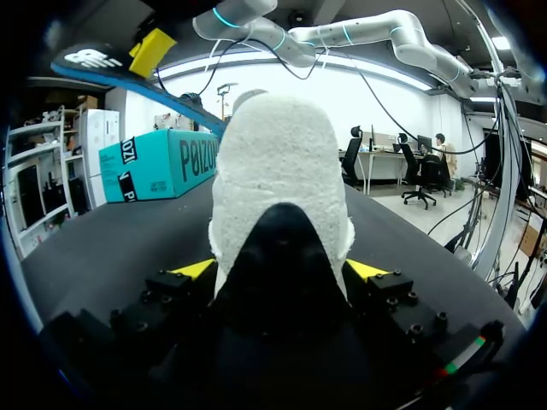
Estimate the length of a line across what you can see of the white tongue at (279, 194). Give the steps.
True span ≈ 6.2 cm
Edges: (213, 194), (344, 194)
Span in pixels = 344 - 213 = 131 px
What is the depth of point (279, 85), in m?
2.803
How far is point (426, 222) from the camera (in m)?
1.698
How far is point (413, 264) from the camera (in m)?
0.122
